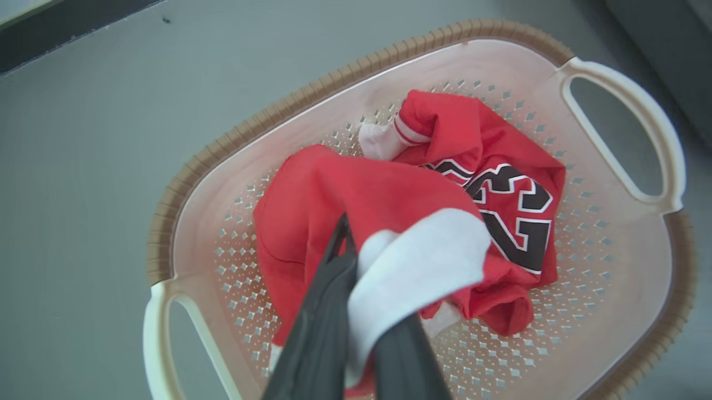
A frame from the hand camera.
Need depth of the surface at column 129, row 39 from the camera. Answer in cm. approx. 31.0 cm
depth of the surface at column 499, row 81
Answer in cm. approx. 19.9 cm
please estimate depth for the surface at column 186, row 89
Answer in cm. approx. 30.6 cm
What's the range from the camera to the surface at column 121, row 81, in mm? approx. 304 mm
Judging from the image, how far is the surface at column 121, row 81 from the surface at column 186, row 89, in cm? approx. 8.3 cm
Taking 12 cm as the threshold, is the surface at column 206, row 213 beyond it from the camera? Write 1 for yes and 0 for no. 1
